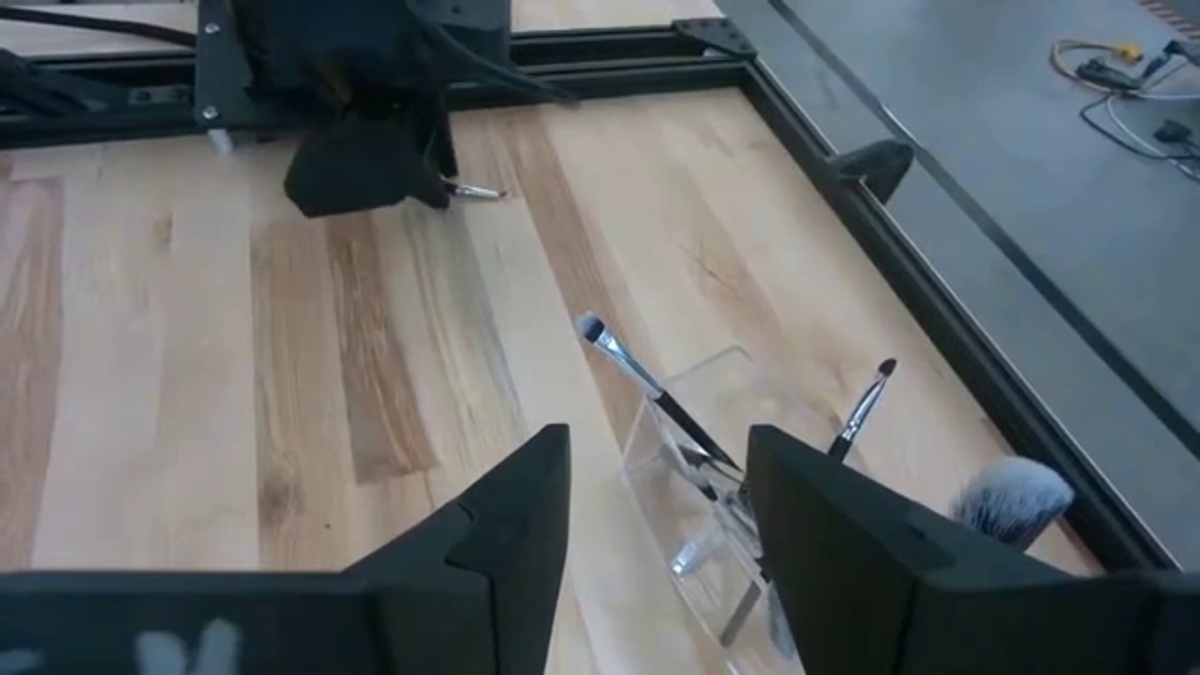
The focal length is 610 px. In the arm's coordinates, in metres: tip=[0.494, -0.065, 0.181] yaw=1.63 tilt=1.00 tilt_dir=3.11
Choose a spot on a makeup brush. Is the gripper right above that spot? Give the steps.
Makeup brush: at (1019, 495)
Going straight down, the gripper lands at: (561, 642)
Error right in the image ≈ 0.139 m
Error up in the image ≈ 0.027 m
Image right, in the arm's axes = (cos(yaw), sin(yaw)) = (cos(1.63), sin(1.63)) = (-0.059, 0.998)
Image up, in the arm's axes = (-sin(yaw), cos(yaw)) = (-0.998, -0.059)
Move = error right × image right + error up × image up = 0.139 × (-0.059, 0.998) + 0.027 × (-0.998, -0.059) = (-0.035, 0.137) m
Target = tip + move = (0.494, -0.065) + (-0.035, 0.137) = (0.459, 0.072) m
Distance to move = √((-0.035)² + 0.137²) = 0.141 m
Lined up (within 0.02 m)? 0.141 ≥ 0.02, so no
